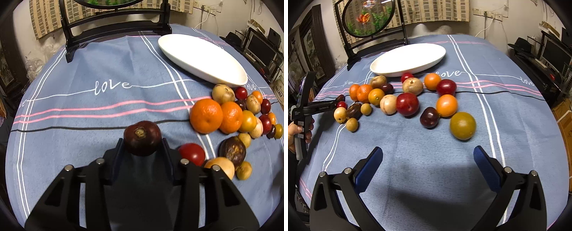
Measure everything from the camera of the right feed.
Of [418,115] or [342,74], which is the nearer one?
[418,115]

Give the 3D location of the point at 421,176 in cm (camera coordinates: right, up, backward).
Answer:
(-0.9, -7.9, -12.7)

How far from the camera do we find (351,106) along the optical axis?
8.02 inches

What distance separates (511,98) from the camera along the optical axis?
0.579 feet

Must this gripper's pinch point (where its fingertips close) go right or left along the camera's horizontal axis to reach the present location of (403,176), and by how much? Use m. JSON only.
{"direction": "left", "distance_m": 0.034}

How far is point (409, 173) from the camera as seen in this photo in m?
0.131

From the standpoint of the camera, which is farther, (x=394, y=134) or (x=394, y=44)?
(x=394, y=44)

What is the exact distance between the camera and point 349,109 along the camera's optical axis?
0.656 feet

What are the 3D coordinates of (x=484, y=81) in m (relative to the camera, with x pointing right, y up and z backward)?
(0.126, 0.077, -0.214)

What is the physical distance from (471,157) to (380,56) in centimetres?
43.8

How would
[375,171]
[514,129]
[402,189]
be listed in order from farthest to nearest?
[514,129]
[402,189]
[375,171]

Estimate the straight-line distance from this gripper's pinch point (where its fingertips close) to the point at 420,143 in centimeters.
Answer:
3.2

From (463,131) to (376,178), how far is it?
5.56 inches

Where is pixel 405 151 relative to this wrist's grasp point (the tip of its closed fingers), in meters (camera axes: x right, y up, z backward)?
(-0.035, -0.015, -0.021)

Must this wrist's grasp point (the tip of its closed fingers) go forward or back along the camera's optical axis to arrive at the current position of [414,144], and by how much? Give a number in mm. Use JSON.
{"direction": "forward", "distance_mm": 28}

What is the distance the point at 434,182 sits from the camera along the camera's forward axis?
11.9 cm

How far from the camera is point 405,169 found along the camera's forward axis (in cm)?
13.4

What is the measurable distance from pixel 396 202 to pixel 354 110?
0.644 ft

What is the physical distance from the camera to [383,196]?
0.110 meters

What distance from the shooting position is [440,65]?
0.959 ft

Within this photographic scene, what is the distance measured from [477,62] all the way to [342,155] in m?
0.416

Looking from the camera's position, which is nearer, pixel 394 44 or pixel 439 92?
pixel 439 92

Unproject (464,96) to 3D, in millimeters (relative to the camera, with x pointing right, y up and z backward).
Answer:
(70, 39, -204)

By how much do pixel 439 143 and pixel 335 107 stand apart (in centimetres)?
29.0

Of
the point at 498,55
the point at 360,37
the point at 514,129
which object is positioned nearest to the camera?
the point at 514,129

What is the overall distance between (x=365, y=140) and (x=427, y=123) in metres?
0.115

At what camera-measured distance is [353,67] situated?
42.5cm
